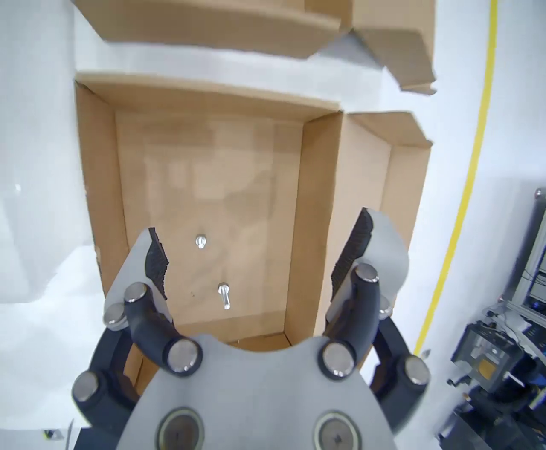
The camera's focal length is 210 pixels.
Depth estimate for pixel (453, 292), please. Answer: 169.4 centimetres
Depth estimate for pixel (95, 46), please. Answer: 17.8 centimetres
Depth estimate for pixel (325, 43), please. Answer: 19.1 centimetres
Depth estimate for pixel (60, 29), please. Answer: 16.6 centimetres
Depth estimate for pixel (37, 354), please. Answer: 23.7 centimetres
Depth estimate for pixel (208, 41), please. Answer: 18.6 centimetres
